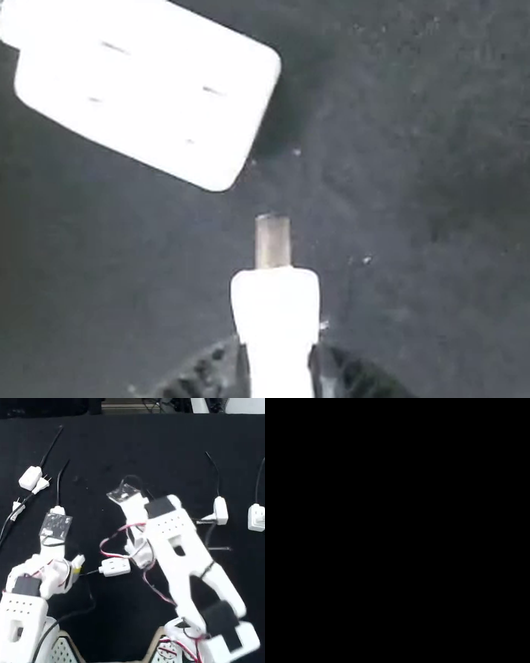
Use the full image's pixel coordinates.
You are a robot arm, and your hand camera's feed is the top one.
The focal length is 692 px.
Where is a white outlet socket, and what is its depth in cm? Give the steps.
Position in the image: (137, 74)
Opposite edges: (0, 13), (258, 127)
Size in pixels = sqrt((258 - 0)^2 + (127 - 13)^2) = 282 px
Actual size ≈ 5.8 cm
Distance = focal length * actual size / size in pixels = 692 * 5.8 / 282 = 14.2 cm
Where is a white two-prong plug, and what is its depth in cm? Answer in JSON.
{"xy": [278, 314], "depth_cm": 12.9}
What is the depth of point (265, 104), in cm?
14.6
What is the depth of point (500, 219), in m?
0.17
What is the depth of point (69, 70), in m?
0.14
